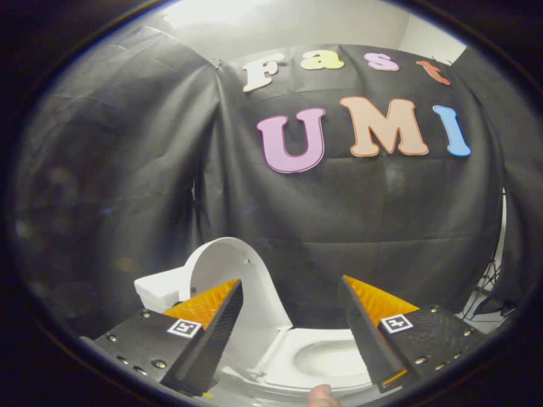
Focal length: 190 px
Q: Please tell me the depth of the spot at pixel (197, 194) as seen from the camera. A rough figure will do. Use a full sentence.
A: From the lens, the spot at pixel (197, 194) is about 76 centimeters away.
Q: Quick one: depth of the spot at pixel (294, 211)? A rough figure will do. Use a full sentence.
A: The range from the camera to the spot at pixel (294, 211) is 69 centimeters.
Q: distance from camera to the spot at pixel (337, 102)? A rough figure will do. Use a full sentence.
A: The range from the camera to the spot at pixel (337, 102) is 64 centimeters.
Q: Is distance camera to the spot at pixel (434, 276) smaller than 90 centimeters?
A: Yes.
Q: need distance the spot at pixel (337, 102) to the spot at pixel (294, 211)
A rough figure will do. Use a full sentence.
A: The spot at pixel (294, 211) lies at a distance from the spot at pixel (337, 102) of about 56 centimeters.
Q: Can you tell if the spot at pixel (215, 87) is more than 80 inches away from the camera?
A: No.
